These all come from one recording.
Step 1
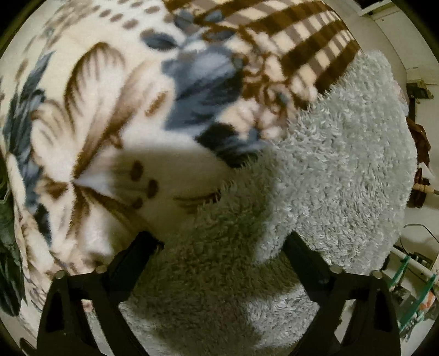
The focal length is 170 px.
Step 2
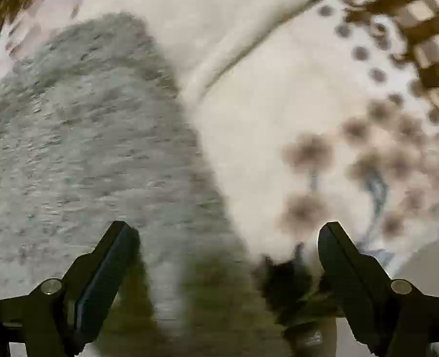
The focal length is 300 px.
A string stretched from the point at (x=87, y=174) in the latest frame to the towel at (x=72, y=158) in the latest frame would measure 14 millimeters.
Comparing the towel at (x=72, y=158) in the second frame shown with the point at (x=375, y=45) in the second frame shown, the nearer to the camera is the towel at (x=72, y=158) in the second frame shown.
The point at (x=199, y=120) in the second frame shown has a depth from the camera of 232 millimeters.
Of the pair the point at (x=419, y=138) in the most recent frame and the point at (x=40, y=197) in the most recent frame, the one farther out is the point at (x=419, y=138) in the most recent frame.
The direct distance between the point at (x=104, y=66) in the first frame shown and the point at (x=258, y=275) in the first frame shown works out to 143 millimeters.
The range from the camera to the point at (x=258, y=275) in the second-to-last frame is 84 millimeters.
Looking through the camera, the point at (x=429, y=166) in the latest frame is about 184 millimeters away.
